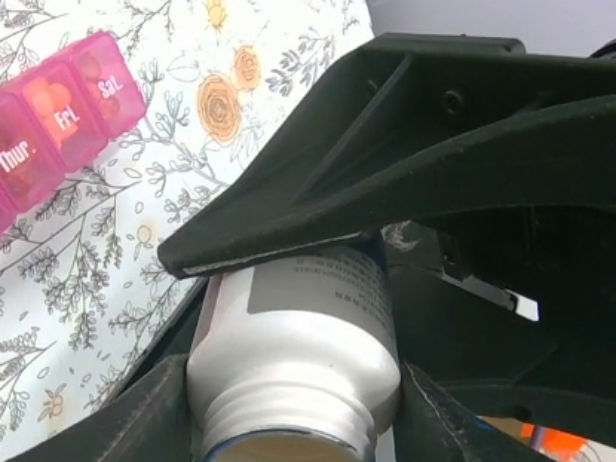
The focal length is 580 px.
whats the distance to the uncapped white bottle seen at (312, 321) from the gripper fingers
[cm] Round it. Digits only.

3

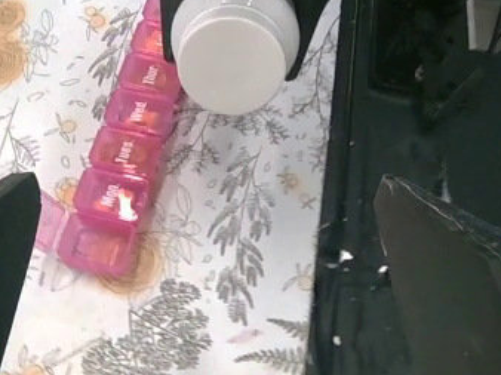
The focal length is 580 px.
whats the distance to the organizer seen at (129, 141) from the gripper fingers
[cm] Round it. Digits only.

20

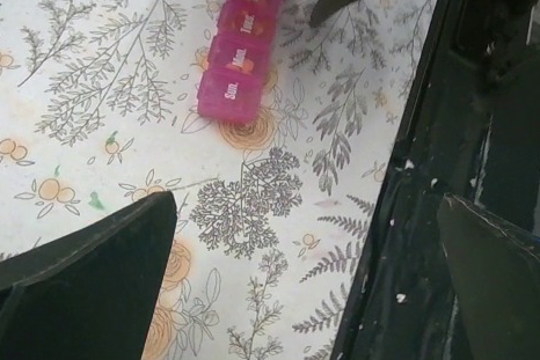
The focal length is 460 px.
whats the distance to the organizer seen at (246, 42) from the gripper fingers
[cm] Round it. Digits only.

19

